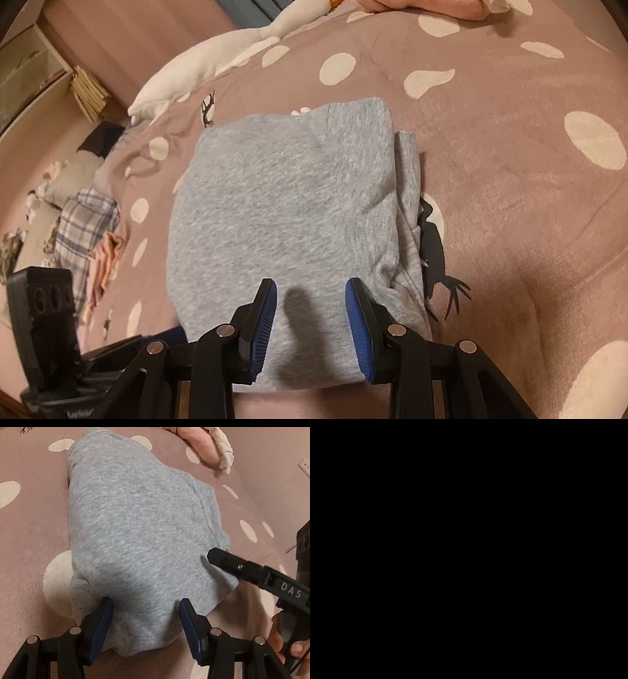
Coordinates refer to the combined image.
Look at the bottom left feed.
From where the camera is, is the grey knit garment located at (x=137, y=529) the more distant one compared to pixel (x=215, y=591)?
no
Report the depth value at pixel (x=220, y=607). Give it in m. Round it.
Close to 0.18 m.
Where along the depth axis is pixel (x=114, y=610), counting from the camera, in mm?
Approximately 105 mm.
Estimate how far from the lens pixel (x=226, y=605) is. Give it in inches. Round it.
I'd estimate 7 in.
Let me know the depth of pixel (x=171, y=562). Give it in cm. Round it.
Maybe 13 cm.
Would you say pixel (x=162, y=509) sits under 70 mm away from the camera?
no
